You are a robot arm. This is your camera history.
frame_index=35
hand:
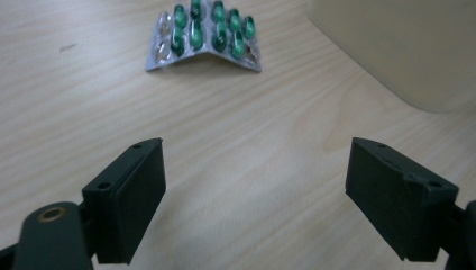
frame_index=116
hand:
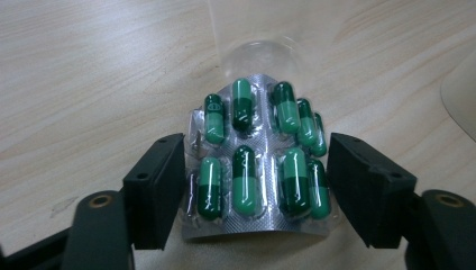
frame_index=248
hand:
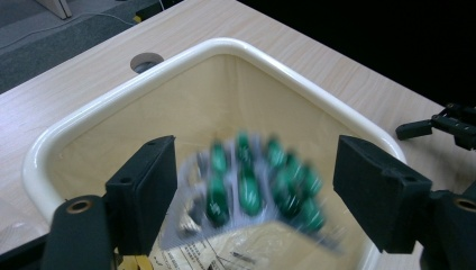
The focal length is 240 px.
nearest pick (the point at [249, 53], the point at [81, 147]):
point at [81, 147]
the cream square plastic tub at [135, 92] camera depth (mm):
143
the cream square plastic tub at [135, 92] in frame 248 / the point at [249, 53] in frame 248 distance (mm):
85
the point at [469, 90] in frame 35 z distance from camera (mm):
139
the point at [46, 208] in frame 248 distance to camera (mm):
98
